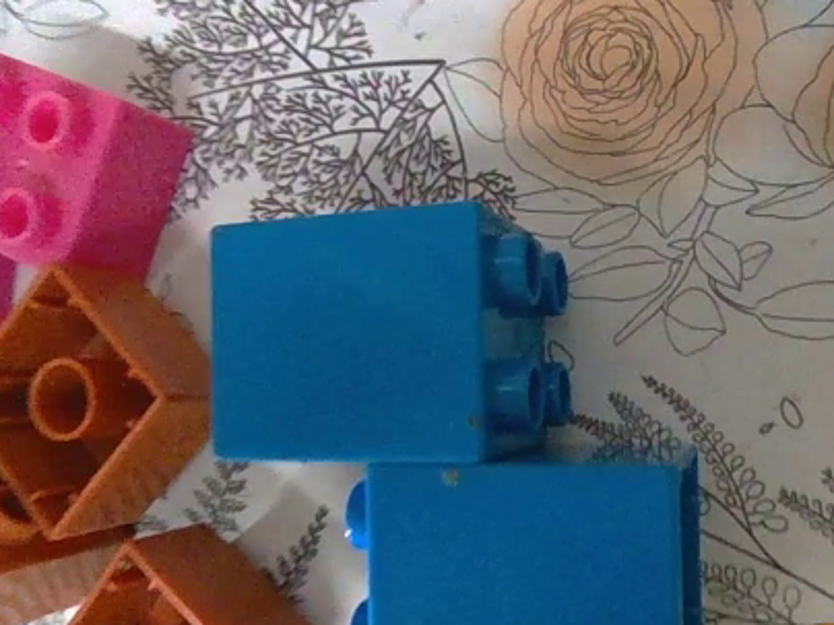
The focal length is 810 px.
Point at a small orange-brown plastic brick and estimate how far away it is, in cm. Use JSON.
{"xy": [85, 399], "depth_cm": 13.3}
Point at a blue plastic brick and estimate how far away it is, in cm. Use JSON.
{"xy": [378, 337], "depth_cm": 10.0}
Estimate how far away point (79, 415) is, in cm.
13.2
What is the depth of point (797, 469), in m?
0.114
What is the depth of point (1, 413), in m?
0.133
